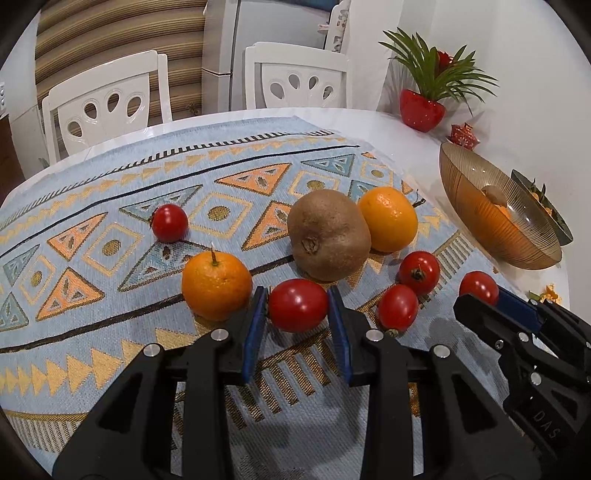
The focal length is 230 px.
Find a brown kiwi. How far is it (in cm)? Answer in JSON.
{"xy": [327, 227], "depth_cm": 13.1}
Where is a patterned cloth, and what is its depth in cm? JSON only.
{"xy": [111, 309], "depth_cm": 11.2}
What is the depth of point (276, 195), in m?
0.211
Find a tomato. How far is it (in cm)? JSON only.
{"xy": [298, 302], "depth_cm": 10.6}
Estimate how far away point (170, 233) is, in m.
0.148
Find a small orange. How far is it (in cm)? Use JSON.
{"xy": [388, 214], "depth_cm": 15.9}
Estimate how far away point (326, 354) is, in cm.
12.2
